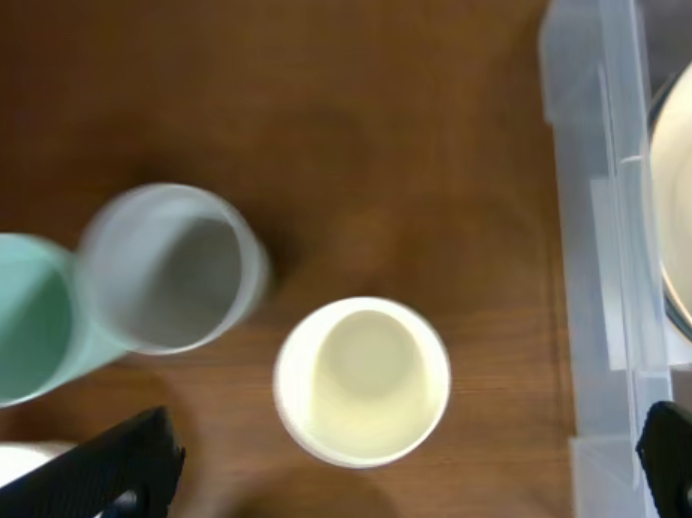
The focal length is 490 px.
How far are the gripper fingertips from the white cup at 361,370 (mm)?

216 millimeters away.

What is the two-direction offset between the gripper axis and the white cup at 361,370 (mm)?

To center the white cup at 361,370 on the tool axis, the gripper moves 33 millimeters to the left and 125 millimeters down.

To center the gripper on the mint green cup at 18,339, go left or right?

Left, judging by the image.

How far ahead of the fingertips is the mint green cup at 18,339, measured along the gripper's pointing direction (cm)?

About 14.0 centimeters along the axis.

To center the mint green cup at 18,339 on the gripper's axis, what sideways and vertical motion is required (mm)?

The gripper should go 211 millimeters to the left and 79 millimeters down.

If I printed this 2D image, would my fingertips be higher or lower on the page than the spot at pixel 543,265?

In the 2D image, the fingertips appear lower than the spot at pixel 543,265.

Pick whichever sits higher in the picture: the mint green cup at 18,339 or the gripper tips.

The mint green cup at 18,339 is higher in the picture.

